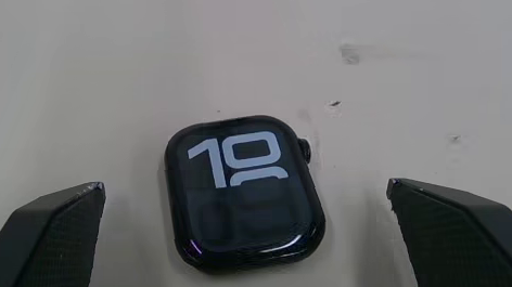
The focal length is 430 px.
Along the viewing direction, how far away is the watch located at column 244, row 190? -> 10.3 centimetres.
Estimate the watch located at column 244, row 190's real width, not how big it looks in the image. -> 3.6 centimetres.
